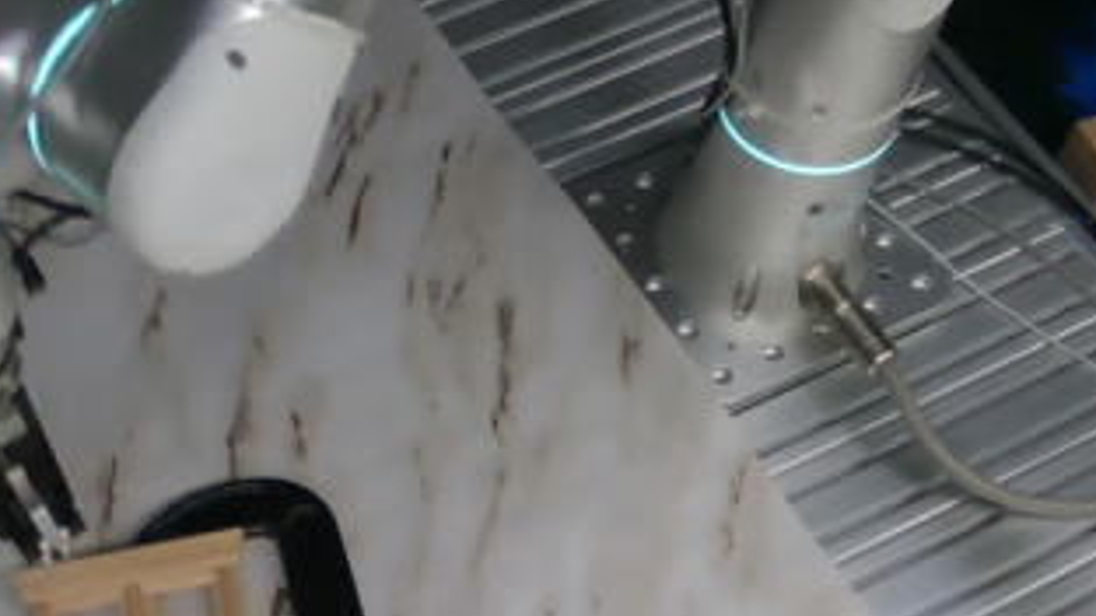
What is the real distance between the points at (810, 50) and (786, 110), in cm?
5.2
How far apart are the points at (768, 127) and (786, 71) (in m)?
0.049
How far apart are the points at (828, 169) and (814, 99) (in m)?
0.066
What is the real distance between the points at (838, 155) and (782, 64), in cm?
8.4
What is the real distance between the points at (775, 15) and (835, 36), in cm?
4.3
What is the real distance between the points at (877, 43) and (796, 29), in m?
0.049
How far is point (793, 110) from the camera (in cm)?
103.5
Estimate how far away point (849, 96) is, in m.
1.014
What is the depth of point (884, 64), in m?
0.994
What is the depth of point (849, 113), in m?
1.028
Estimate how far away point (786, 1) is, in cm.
98.4
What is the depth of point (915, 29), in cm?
97.6
